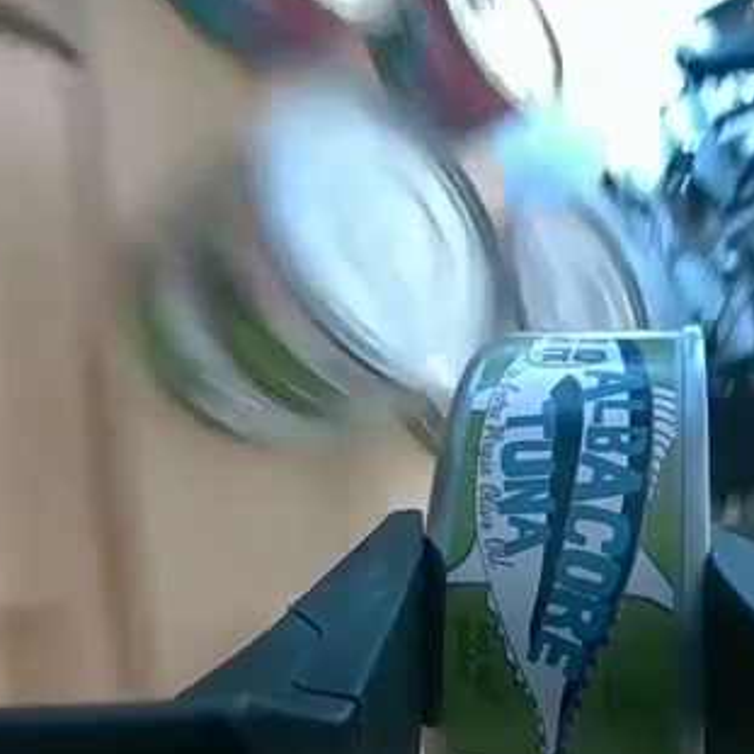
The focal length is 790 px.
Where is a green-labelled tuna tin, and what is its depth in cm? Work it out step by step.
Pixel: (575, 575)
Endpoints: (435, 585), (699, 585)
Size in the image = 699 − 435 = 264 px
Physical size ≈ 2.9 cm
Depth = focal length × physical size ÷ size in the image = 790 × 2.9 ÷ 264 = 8.7 cm
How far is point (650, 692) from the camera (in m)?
0.081
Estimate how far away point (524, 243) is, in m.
0.253
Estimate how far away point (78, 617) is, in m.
0.319
